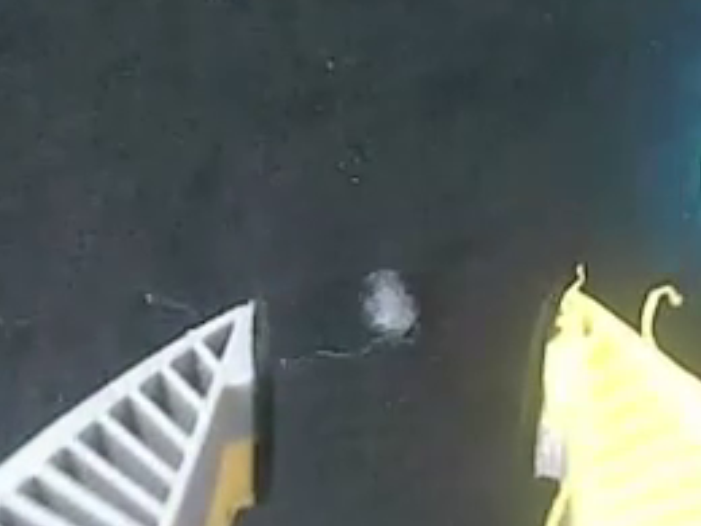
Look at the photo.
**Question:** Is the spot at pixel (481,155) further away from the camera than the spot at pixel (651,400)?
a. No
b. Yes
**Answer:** b

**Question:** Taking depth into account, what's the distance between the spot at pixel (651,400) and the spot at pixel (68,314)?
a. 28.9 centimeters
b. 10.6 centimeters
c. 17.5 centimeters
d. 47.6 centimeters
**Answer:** b

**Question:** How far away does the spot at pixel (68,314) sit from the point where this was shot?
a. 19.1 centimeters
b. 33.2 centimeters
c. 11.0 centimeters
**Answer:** a

